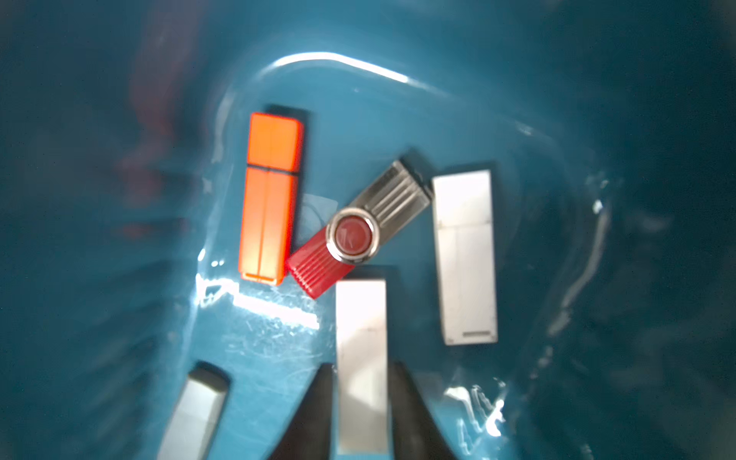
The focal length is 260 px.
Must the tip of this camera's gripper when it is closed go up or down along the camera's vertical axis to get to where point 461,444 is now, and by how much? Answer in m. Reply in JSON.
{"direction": "down", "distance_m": 0.031}

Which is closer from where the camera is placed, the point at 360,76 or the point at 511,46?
the point at 511,46

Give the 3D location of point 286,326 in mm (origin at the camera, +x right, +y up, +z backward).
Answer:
(-30, -36, -103)

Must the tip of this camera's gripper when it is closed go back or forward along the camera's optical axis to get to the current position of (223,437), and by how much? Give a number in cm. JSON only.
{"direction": "forward", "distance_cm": 1.9}

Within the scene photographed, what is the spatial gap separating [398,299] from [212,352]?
0.08 m

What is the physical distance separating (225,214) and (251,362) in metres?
0.06

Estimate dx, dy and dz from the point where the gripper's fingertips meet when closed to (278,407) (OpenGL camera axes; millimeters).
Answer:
(-37, -20, -15)

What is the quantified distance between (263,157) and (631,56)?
9.5cm

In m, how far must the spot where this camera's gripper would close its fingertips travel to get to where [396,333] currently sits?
0.02

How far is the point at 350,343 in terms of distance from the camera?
0.301 feet

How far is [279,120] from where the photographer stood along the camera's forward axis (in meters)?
0.08

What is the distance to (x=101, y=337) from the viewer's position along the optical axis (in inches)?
3.13

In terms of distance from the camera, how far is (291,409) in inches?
4.32

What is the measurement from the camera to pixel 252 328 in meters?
0.10

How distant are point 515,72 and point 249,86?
0.08 meters

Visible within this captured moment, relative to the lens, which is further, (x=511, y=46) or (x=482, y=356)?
(x=482, y=356)

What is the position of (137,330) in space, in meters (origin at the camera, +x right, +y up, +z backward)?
(-0.080, -0.034, -0.092)

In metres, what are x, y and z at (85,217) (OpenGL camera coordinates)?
(-0.070, 0.003, -0.065)

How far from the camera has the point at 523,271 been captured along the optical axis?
0.09 metres

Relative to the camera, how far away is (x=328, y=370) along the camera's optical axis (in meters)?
0.09

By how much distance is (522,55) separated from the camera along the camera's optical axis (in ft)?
0.21

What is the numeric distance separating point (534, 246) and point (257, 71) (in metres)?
0.11

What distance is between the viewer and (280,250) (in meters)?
0.09

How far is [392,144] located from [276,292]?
6.8 cm

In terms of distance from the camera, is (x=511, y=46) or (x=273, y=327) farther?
(x=273, y=327)
